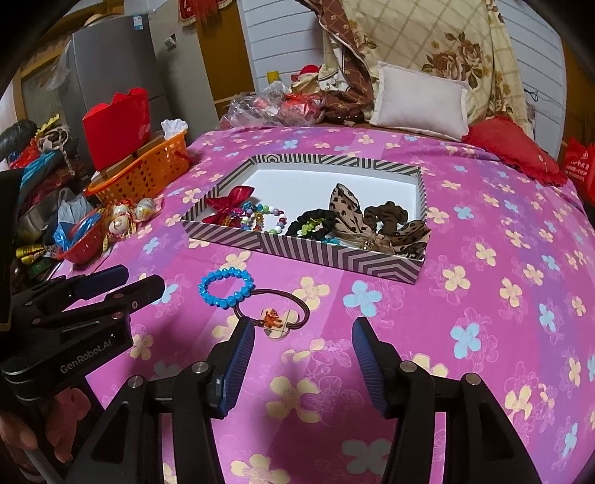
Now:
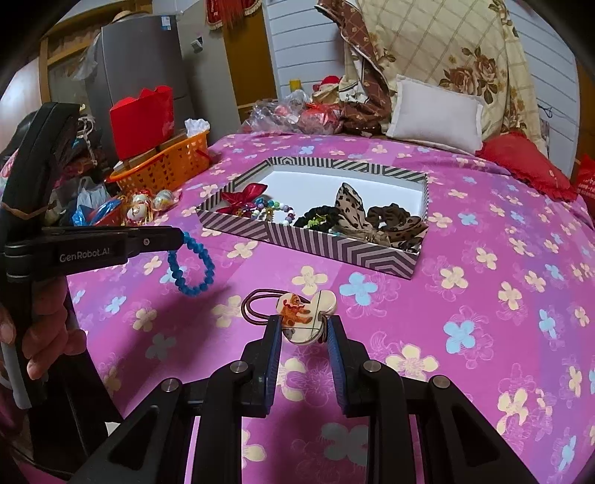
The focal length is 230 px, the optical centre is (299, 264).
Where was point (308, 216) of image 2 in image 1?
[301, 220]
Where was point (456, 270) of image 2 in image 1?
[458, 270]
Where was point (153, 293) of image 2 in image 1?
[146, 317]
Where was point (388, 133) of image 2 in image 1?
[371, 121]
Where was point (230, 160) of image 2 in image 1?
[211, 159]
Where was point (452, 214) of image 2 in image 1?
[448, 208]
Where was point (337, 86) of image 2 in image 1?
[316, 76]
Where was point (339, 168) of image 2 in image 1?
[328, 164]
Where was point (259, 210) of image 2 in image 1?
[248, 216]
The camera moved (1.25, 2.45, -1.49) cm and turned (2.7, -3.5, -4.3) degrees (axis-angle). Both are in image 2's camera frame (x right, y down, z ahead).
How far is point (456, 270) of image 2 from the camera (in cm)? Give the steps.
In image 1: (458, 270)
Lens distortion: too large to triangulate
Estimated depth: about 22.5 cm
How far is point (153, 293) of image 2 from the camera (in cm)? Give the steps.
In image 1: (146, 317)
Lens distortion: too large to triangulate
Estimated depth: about 26.3 cm
